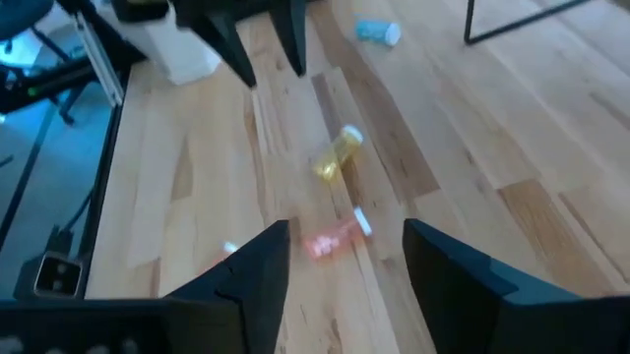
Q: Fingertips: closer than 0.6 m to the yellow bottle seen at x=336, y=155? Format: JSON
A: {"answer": true}
